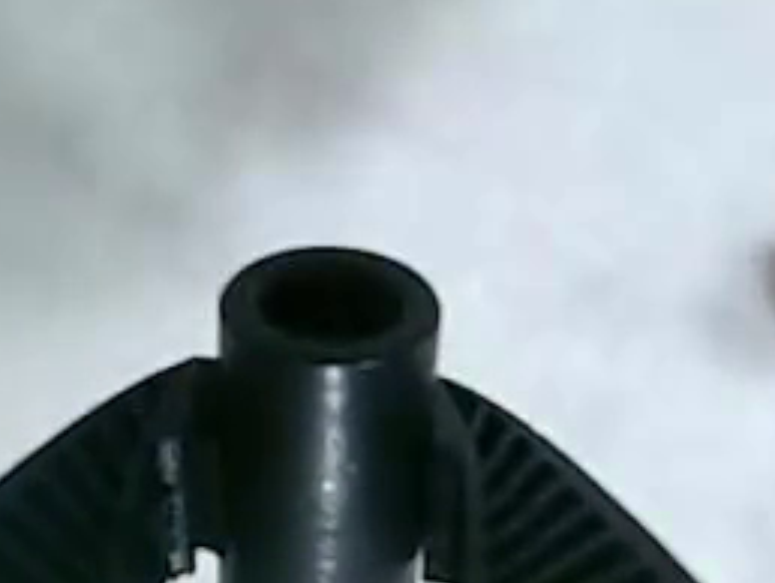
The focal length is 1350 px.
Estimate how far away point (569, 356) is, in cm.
15.9
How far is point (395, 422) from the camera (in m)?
0.117
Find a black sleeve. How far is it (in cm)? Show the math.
Position in the image: (328, 461)
Endpoints: (157, 465), (467, 465)
Span in pixels = 467 - 157 = 310 px
Real span ~ 2.7 cm
Depth = focal length * real span / span in pixels = 1350 * 2.7 / 310 = 11.8 cm
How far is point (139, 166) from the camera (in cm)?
14.9
